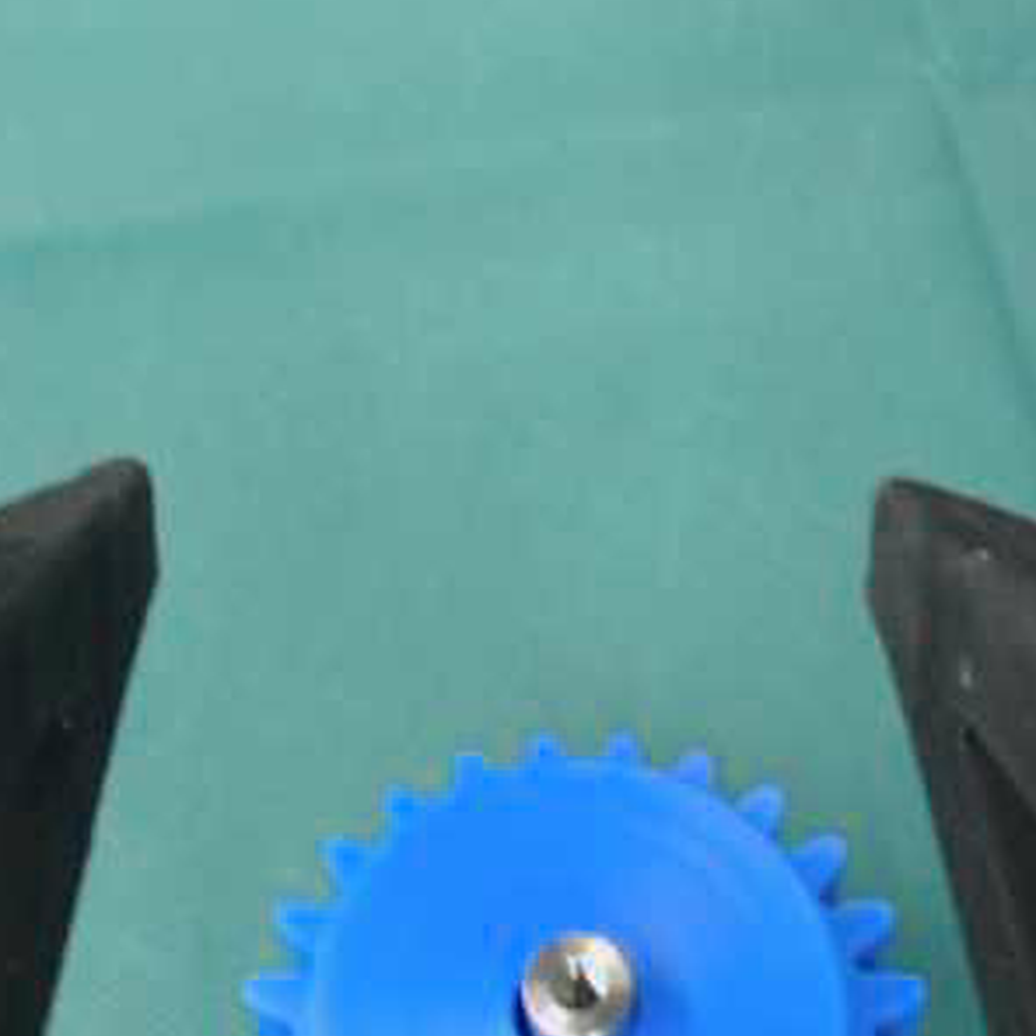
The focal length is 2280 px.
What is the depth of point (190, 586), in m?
0.33
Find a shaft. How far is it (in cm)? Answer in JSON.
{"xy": [575, 992], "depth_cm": 24.3}
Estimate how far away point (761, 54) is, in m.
0.38
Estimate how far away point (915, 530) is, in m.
0.15
